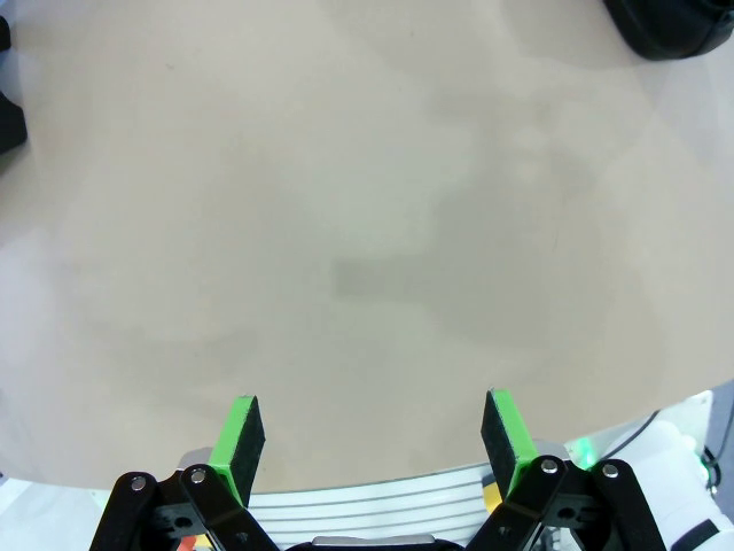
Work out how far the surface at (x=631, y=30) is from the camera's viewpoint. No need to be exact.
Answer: 21 centimeters
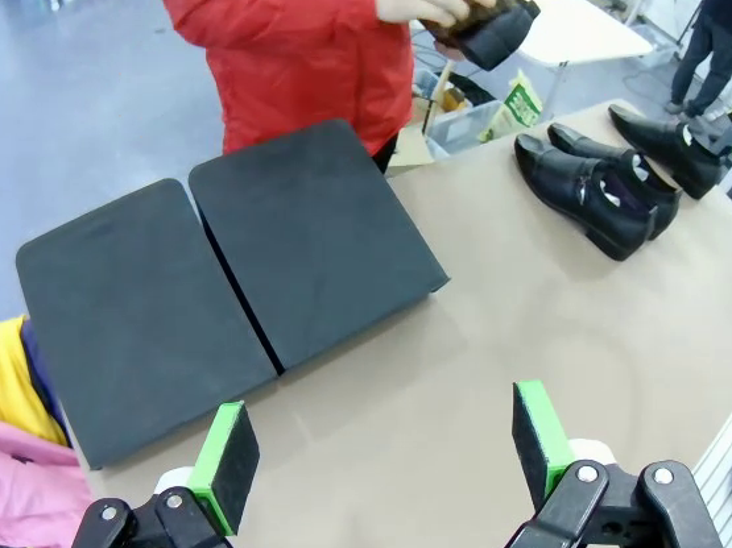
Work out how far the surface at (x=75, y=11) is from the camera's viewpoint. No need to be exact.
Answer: 273 centimeters
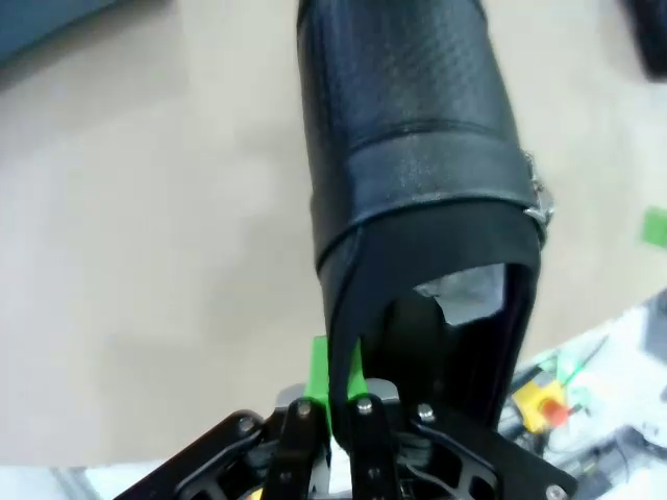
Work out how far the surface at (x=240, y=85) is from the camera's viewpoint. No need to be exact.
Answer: 27 centimeters
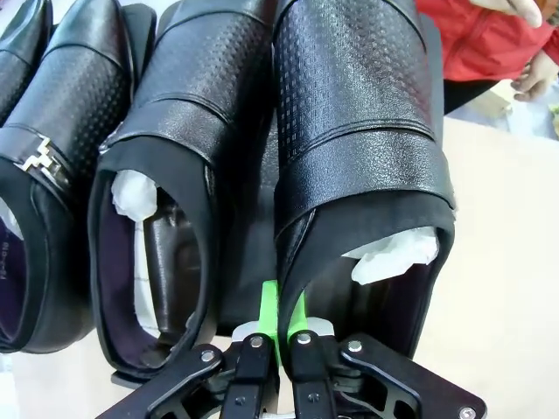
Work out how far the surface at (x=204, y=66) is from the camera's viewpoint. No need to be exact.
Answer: 14 centimeters
